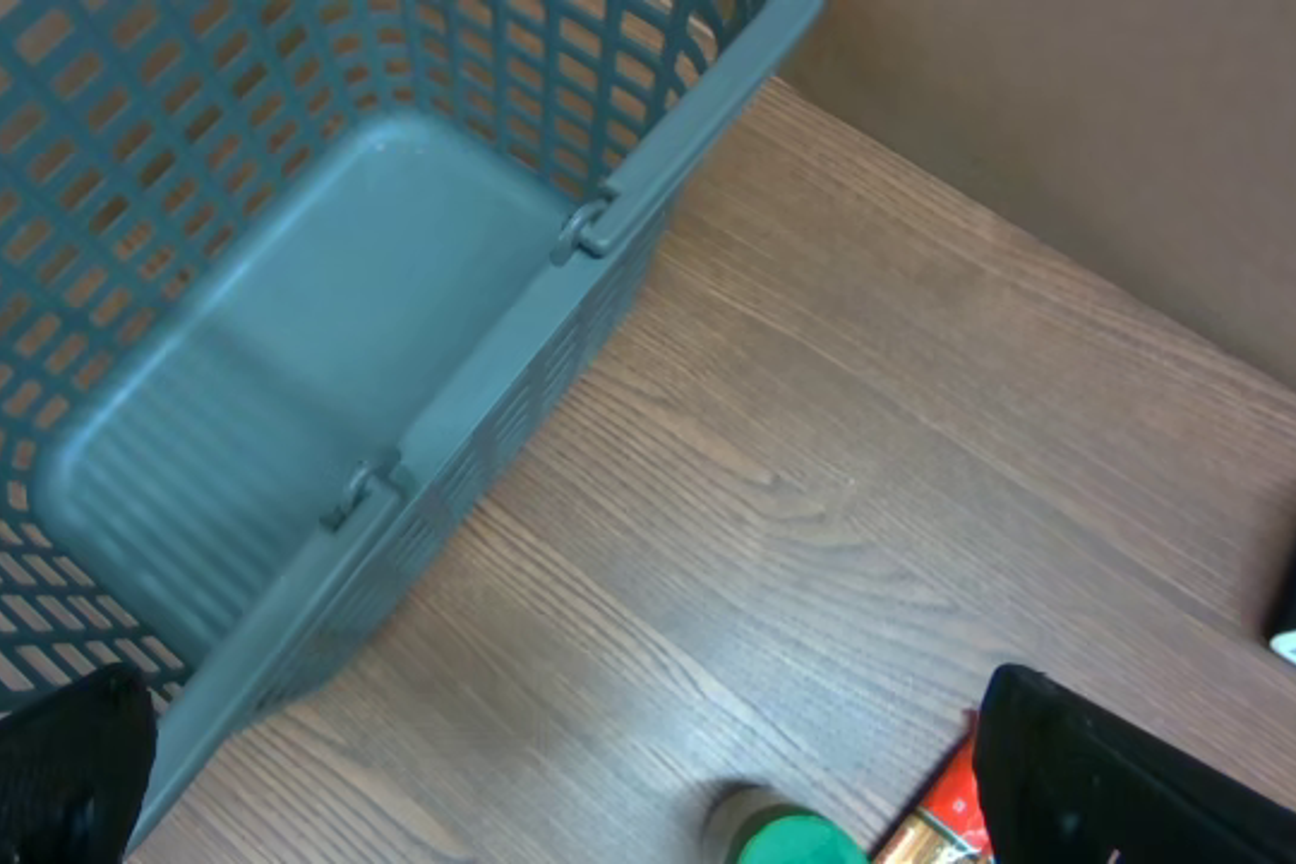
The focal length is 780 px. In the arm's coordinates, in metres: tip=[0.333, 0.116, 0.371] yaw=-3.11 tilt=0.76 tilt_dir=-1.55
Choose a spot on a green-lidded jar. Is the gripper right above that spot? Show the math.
Green-lidded jar: pixel (766, 829)
Going straight down, the gripper lands at: (542, 688)
Gap right in the image: about 0.103 m
Gap up in the image: about -0.060 m
Image right, in the arm's axes = (cos(yaw), sin(yaw)) = (cos(-3.11), sin(-3.11)) = (-1.000, -0.032)
Image up, in the arm's axes = (-sin(yaw), cos(yaw)) = (0.032, -1.000)
Move = gap right * image right + gap up * image up = 0.103 * (-1.000, -0.032) + (-0.060) * (0.032, -1.000) = (-0.105, 0.057) m
New position = tip + move = (0.333, 0.116) + (-0.105, 0.057) = (0.228, 0.173) m
Length of the move = sqrt((-0.105)^2 + 0.057^2) = 0.119 m
Lined up (within 0.02 m)? 0.119 >= 0.02, so no
